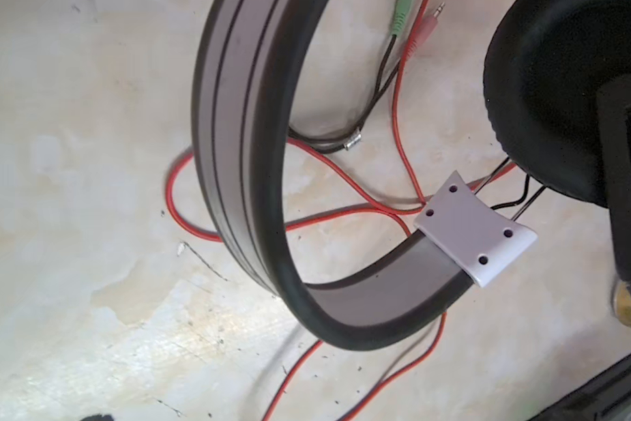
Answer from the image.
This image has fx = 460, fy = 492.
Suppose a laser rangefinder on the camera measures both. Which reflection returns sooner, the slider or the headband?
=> the headband
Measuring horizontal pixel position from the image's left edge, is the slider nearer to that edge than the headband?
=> no
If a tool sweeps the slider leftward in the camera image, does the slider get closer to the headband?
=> yes
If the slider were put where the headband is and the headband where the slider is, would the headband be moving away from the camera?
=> yes
